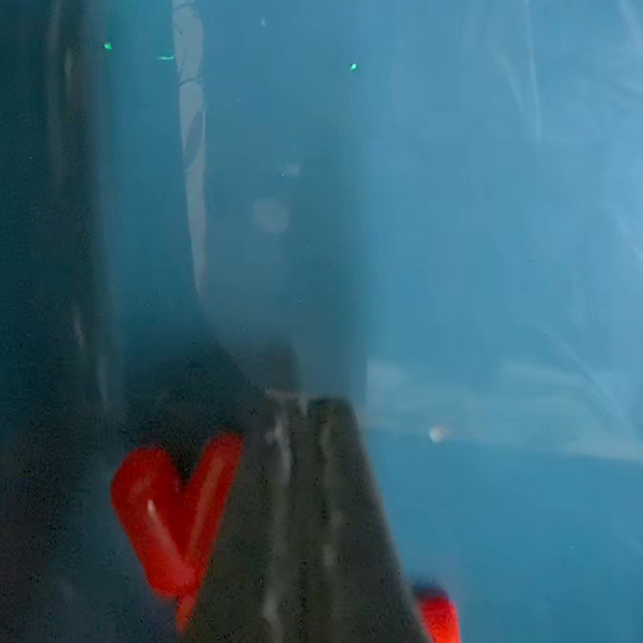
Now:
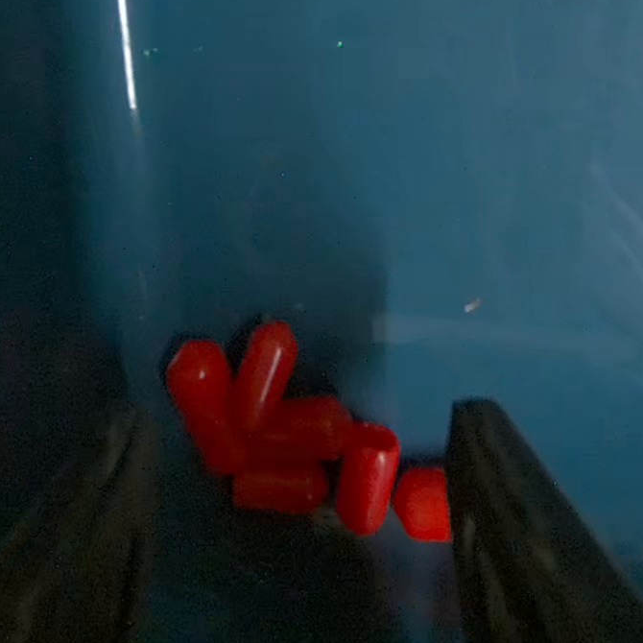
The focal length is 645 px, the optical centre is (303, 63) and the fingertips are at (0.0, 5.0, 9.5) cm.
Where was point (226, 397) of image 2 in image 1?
[173, 516]
